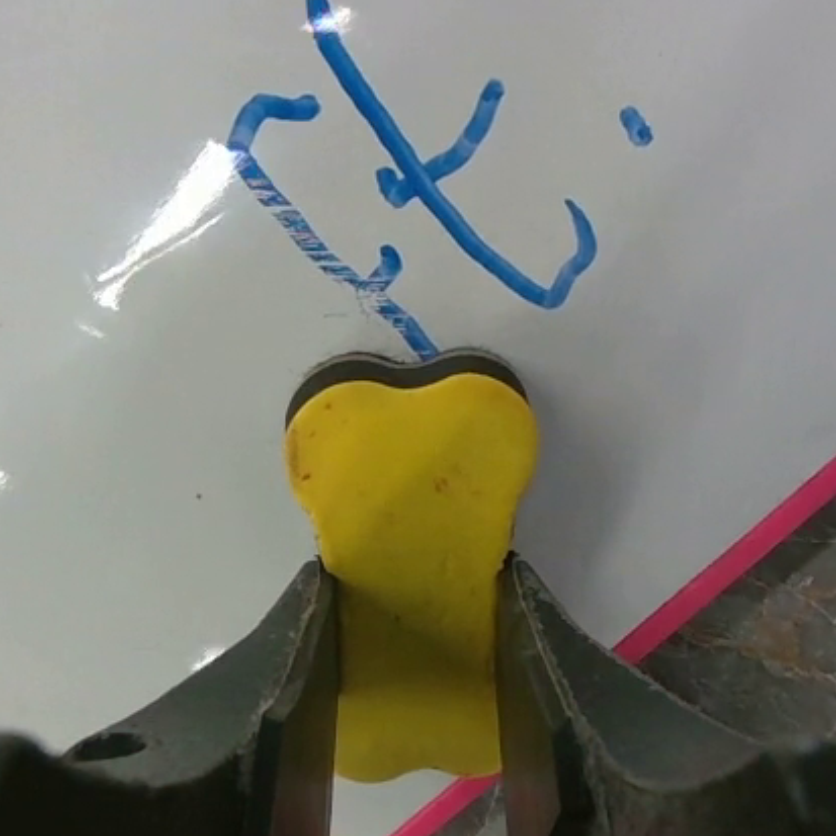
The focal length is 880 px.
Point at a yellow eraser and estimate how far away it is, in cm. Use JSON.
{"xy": [407, 432], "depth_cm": 12.9}
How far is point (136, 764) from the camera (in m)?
0.067
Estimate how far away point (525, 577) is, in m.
0.130
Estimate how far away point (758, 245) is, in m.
0.133
